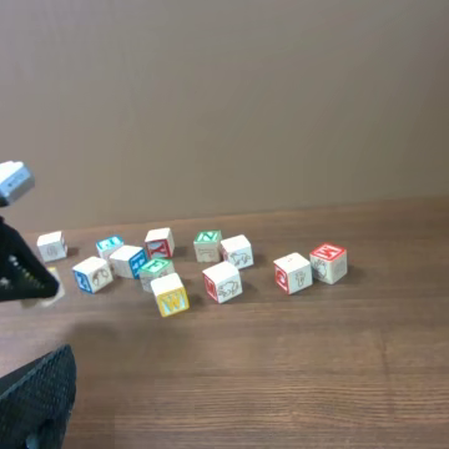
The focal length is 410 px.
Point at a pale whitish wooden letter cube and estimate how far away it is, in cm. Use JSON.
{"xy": [292, 266], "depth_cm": 43.0}
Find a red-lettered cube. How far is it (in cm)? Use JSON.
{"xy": [328, 256], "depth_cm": 44.1}
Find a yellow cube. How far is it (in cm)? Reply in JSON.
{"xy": [167, 286], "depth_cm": 42.1}
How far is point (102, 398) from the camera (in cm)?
33.4
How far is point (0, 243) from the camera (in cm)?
32.2
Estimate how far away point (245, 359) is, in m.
0.35
